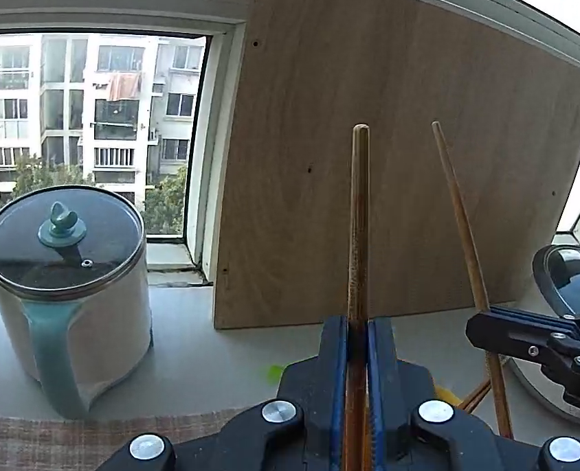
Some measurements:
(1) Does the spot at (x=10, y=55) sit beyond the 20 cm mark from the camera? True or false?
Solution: True.
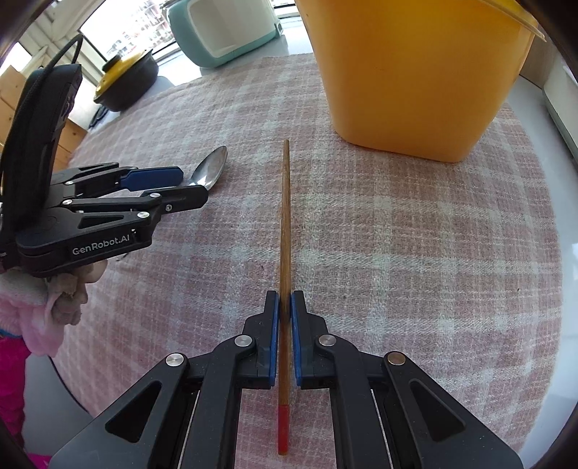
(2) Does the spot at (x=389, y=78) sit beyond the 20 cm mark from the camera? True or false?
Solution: False.
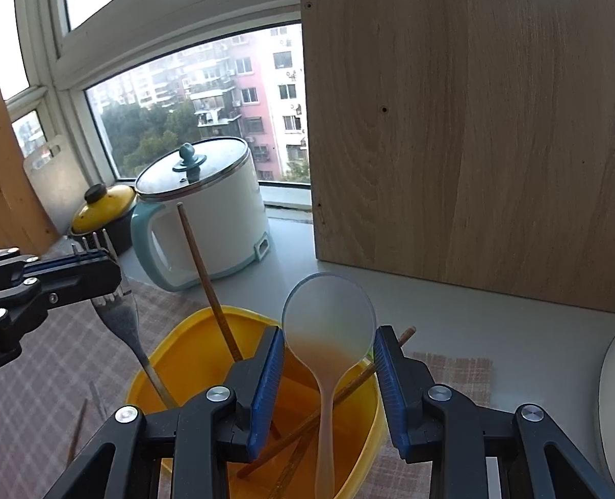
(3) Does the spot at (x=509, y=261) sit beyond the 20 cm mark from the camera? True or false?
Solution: True.
